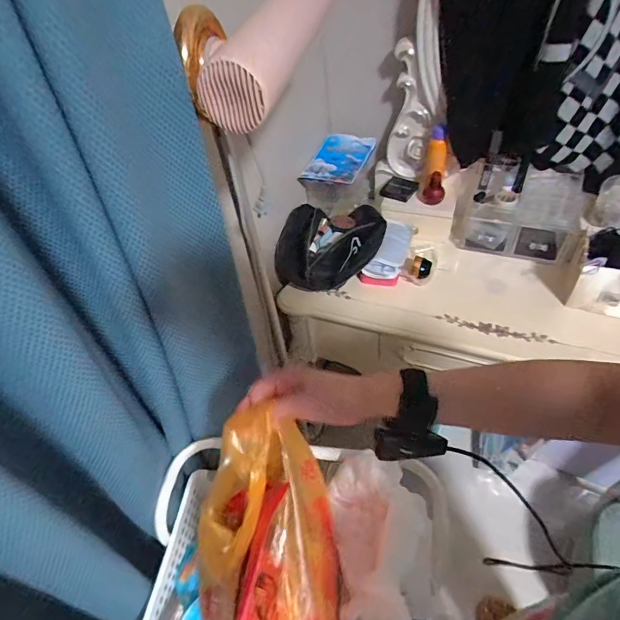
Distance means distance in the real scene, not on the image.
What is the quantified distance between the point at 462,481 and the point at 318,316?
0.821 m

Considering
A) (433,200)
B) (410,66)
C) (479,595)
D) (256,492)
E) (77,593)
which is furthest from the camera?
(479,595)

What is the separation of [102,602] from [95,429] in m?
0.233

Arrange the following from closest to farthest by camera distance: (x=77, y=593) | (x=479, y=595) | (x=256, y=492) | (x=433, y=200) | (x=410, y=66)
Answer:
(x=256, y=492), (x=77, y=593), (x=410, y=66), (x=433, y=200), (x=479, y=595)

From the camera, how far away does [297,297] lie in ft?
3.205

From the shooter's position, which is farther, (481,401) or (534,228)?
(534,228)

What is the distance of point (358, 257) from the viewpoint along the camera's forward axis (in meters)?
0.975

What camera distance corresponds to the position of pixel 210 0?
0.990 meters

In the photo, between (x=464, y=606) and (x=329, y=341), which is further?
(x=464, y=606)

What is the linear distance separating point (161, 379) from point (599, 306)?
2.779 feet

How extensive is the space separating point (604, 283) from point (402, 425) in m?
0.640

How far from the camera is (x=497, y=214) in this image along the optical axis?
952mm

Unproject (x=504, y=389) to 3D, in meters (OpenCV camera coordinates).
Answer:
(0.186, 0.076, 0.401)

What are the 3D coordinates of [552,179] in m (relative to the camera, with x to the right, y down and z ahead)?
(0.536, -0.289, 0.928)

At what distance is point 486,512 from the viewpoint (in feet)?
4.380

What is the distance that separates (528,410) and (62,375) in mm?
494

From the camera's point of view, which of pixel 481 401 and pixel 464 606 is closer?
pixel 481 401

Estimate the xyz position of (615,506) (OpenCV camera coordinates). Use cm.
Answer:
(75.1, 48.3, 103.2)

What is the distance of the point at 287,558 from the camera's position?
393 millimetres

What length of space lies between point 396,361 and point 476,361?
0.599 ft

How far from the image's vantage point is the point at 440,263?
3.294 feet

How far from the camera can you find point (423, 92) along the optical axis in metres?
0.920

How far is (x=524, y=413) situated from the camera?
0.397m
